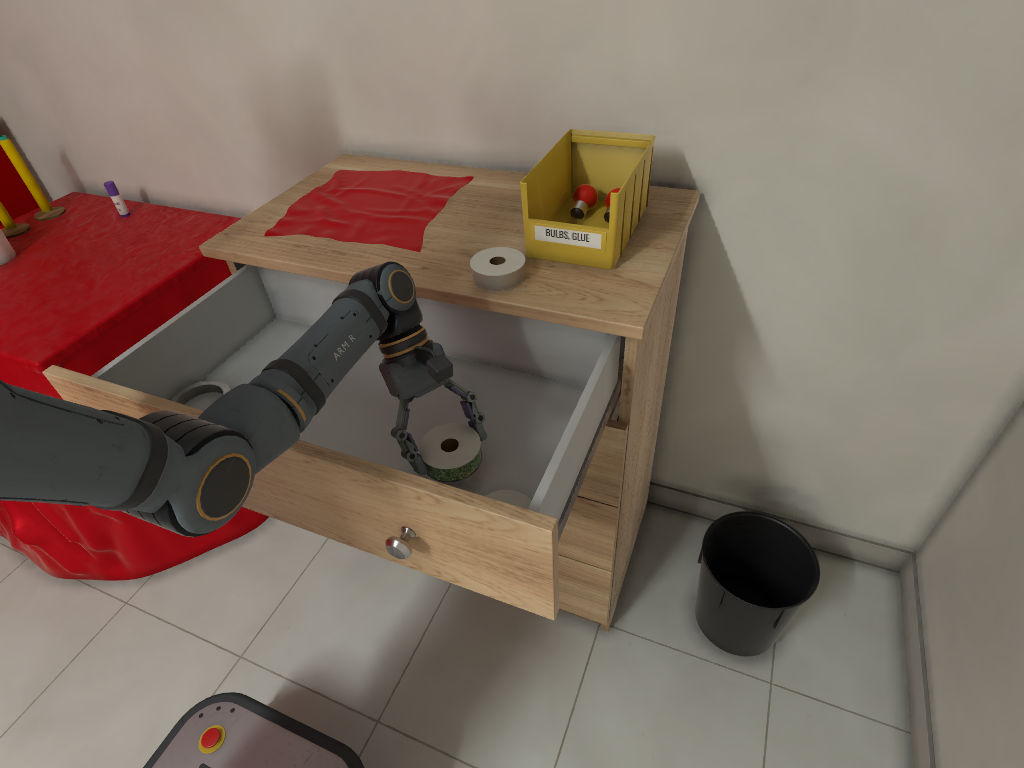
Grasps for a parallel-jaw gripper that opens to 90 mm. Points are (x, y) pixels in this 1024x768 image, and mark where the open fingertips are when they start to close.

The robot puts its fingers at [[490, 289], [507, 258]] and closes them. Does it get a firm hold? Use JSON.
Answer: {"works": false, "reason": "blocked"}

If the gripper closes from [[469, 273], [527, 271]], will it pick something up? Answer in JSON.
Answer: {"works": true}

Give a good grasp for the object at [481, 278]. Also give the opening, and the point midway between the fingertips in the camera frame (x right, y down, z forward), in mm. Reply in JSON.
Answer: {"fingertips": [[469, 276], [527, 271]], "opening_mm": 90, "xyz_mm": [-21, -169, 901]}

